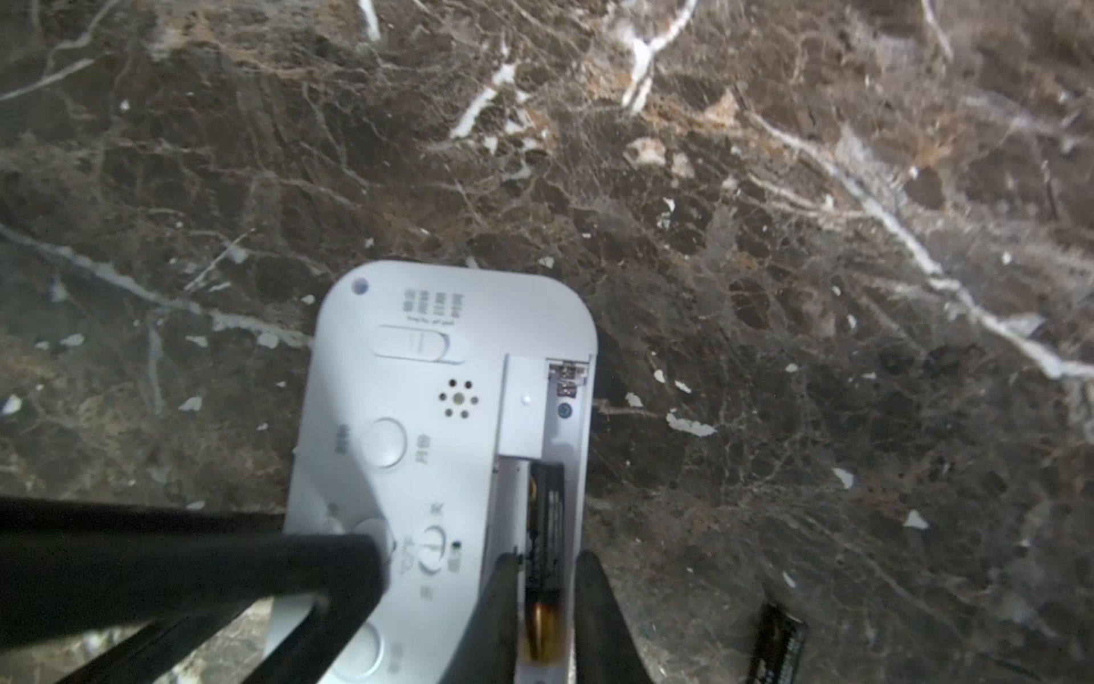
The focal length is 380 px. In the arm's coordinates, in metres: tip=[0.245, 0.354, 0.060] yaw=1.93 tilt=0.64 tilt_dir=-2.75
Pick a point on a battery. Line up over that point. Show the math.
Battery: at (780, 639)
Going straight down, the gripper lands at: (544, 570)
Error right in the image ~ 0.078 m
Error up in the image ~ -0.031 m
Image right, in the arm's axes = (cos(yaw), sin(yaw)) = (cos(1.93), sin(1.93)) = (-0.352, 0.936)
Image up, in the arm's axes = (-sin(yaw), cos(yaw)) = (-0.936, -0.352)
Move = error right * image right + error up * image up = 0.078 * (-0.352, 0.936) + (-0.031) * (-0.936, -0.352) = (0.002, 0.084) m
New position = tip + move = (0.245, 0.354) + (0.002, 0.084) = (0.247, 0.438) m
Distance to move = sqrt(0.002**2 + 0.084**2) = 0.084 m
Lined up before the move (within 0.02 m)? 0.084 >= 0.02, so no
